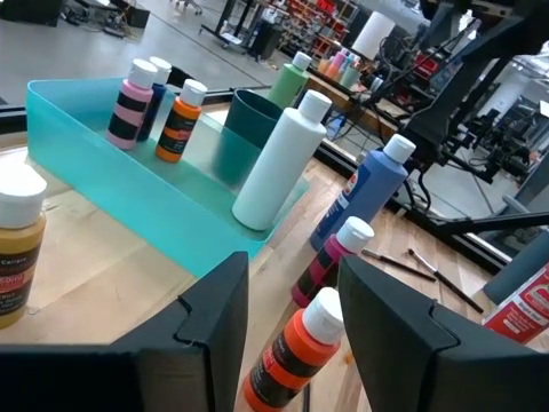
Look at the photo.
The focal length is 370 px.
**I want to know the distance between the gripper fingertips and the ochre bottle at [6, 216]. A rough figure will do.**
approx 158 millimeters

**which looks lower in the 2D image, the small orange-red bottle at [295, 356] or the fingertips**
The small orange-red bottle at [295, 356] is lower in the 2D image.

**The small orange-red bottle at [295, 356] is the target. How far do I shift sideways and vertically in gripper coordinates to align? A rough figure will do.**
The alignment correction needed for the small orange-red bottle at [295, 356] in the end effector's frame is 12 millimeters to the right and 110 millimeters down.

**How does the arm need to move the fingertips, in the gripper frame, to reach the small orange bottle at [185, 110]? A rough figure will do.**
It's 99 millimeters to the left, 16 millimeters up and 359 millimeters forward.

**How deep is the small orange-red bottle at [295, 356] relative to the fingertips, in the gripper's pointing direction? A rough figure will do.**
Close to 90 millimeters.

